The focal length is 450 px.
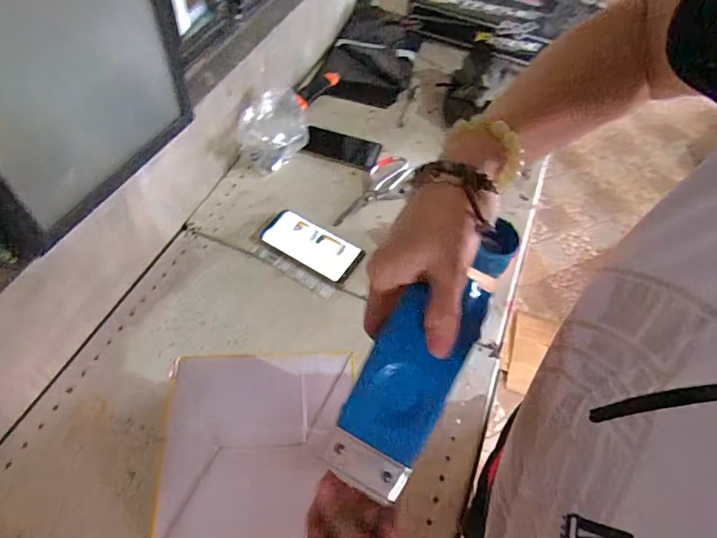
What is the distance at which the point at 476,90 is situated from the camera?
920mm

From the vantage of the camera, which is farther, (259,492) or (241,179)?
(241,179)

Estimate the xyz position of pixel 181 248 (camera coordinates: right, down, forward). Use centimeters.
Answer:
(-28.5, -3.2, 70.6)

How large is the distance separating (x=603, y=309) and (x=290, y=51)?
2.787ft

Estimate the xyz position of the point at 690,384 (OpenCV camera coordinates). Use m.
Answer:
(0.122, 0.043, 0.176)

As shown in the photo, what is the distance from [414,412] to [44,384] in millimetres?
515

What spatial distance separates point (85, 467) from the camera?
504 millimetres

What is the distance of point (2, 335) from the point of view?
480mm

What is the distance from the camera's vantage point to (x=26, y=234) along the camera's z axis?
0.430 metres

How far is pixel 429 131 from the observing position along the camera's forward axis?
3.088ft

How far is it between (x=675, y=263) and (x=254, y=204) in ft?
2.102

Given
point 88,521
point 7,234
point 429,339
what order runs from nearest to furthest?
point 429,339, point 7,234, point 88,521

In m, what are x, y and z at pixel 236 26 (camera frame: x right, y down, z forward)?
(-0.218, -0.426, 0.792)

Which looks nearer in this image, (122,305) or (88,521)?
(88,521)

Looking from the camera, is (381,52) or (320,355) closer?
(320,355)

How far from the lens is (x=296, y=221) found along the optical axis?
742 mm

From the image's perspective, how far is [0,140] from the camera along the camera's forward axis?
400 millimetres

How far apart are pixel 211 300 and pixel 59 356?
0.211m

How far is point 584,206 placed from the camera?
196.7cm

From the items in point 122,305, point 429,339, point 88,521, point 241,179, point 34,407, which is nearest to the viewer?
point 429,339

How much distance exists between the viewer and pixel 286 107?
0.826 m

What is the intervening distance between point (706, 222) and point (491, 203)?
0.389 ft

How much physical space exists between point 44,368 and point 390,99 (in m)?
0.809
